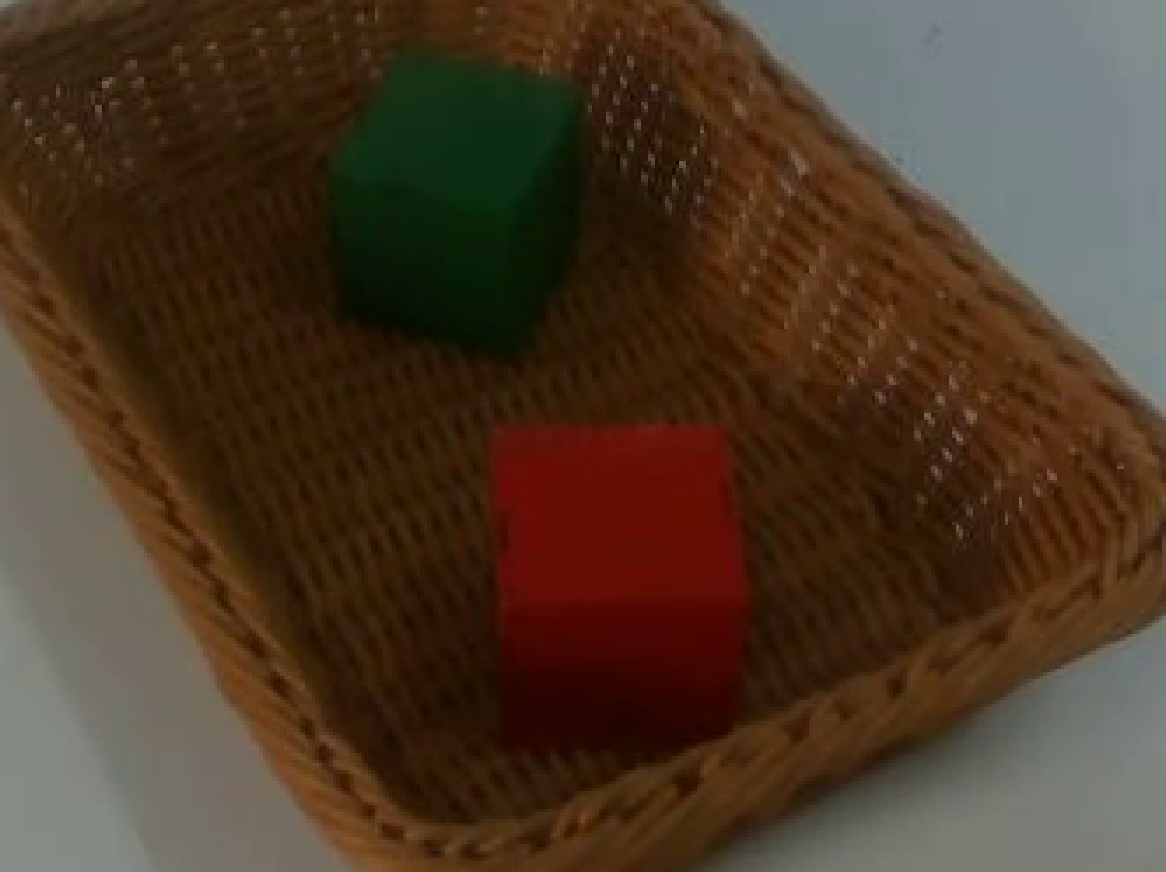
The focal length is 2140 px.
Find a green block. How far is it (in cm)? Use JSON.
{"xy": [460, 159], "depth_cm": 50.9}
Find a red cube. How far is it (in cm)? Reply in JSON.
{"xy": [625, 604], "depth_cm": 42.1}
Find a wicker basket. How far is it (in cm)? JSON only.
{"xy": [975, 509], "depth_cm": 47.6}
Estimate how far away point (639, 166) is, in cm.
55.8
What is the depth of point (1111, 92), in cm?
60.8
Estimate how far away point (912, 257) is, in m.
0.481
